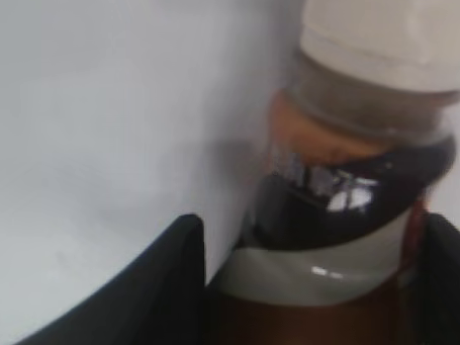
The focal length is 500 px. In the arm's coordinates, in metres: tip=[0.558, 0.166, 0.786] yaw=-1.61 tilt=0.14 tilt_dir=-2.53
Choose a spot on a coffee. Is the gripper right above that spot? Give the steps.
Coffee: at (351, 187)
Spot straight below the gripper: (311, 250)
Gap right in the image ≈ 0.006 m
Gap up in the image ≈ 0.031 m
Image right, in the arm's axes = (cos(yaw), sin(yaw)) = (cos(-1.61), sin(-1.61)) = (-0.039, -0.999)
Image up, in the arm's axes = (-sin(yaw), cos(yaw)) = (0.999, -0.039)
Move = gap right × image right + gap up × image up = 0.006 × (-0.039, -0.999) + 0.031 × (0.999, -0.039) = (0.031, -0.007) m
Goal = tip + move = (0.558, 0.166) + (0.031, -0.007) = (0.589, 0.159) m
Length of the move = √(0.031² + (-0.007)²) = 0.032 m
Lined up (within 0.02 m)? 0.032 ≥ 0.02, so no
